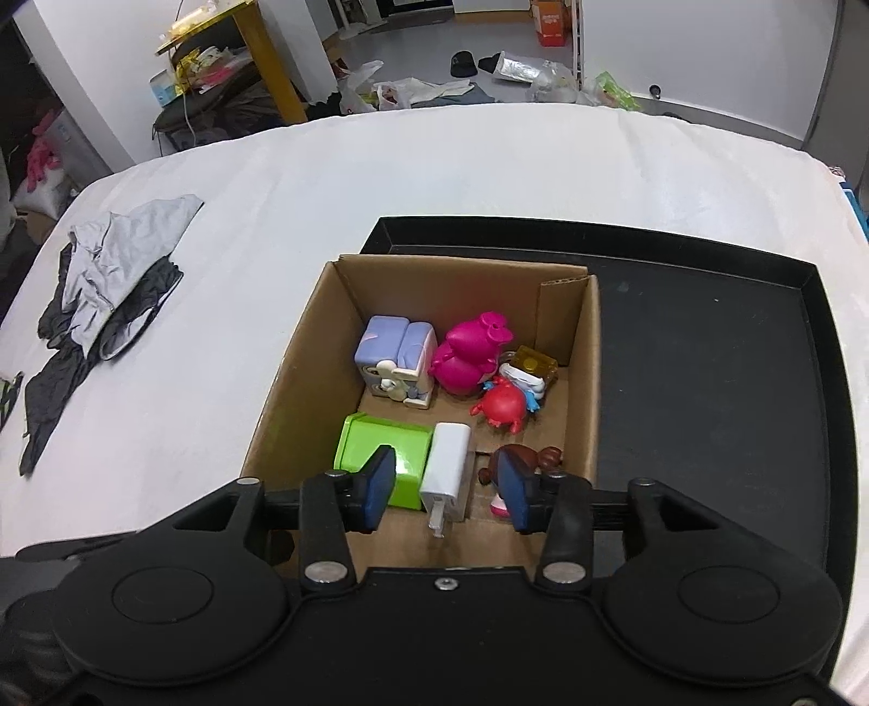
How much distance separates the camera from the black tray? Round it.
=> 24 centimetres.
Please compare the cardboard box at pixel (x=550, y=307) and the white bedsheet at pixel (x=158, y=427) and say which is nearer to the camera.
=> The cardboard box is closer to the camera.
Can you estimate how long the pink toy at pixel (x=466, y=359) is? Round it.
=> I make the pink toy at pixel (x=466, y=359) about 6 centimetres.
